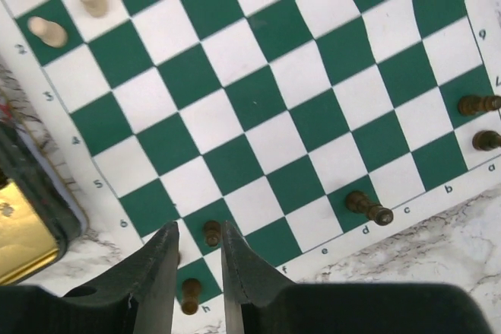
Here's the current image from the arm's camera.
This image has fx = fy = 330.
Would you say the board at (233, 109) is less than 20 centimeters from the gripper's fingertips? yes
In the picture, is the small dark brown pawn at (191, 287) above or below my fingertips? In the picture, the small dark brown pawn at (191, 287) is below the fingertips.
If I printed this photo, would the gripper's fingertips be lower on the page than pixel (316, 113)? Yes.
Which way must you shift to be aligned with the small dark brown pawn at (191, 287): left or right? Left.
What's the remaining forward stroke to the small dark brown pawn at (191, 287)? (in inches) Something like 1.1 inches.
